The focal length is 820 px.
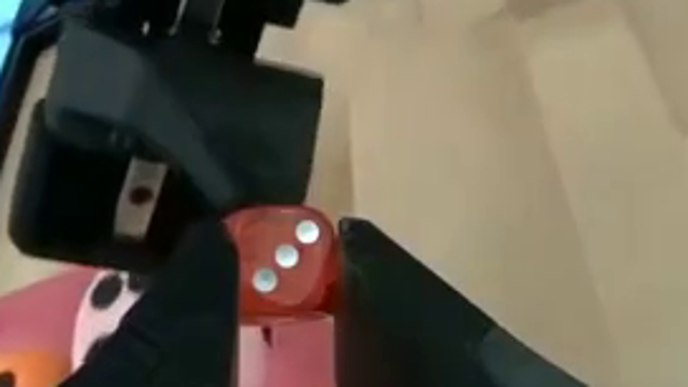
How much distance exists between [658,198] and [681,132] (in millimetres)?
31

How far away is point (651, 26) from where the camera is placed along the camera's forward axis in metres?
0.39

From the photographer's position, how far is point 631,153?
1.159ft

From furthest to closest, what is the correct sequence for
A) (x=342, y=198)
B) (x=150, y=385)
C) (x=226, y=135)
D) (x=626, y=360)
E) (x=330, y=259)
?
1. (x=342, y=198)
2. (x=626, y=360)
3. (x=226, y=135)
4. (x=330, y=259)
5. (x=150, y=385)

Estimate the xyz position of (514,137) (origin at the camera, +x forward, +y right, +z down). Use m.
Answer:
(0.384, 0.073, -0.026)

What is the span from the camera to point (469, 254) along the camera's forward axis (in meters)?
0.36

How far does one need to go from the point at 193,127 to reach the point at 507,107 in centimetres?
26.1

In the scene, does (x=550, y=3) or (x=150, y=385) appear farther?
(x=550, y=3)

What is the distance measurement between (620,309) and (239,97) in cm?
20.2

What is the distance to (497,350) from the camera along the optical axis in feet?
0.25

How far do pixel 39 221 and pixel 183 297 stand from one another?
11.6 cm

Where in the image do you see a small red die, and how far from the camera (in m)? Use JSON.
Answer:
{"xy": [284, 261], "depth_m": 0.104}

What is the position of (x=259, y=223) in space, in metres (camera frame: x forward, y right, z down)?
(0.105, -0.011, 0.004)

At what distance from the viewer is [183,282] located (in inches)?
3.35

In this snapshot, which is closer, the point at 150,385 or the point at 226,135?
the point at 150,385

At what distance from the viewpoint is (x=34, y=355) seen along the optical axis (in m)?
0.33

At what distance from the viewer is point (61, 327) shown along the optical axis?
0.35 meters

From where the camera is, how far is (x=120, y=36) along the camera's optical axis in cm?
16.6
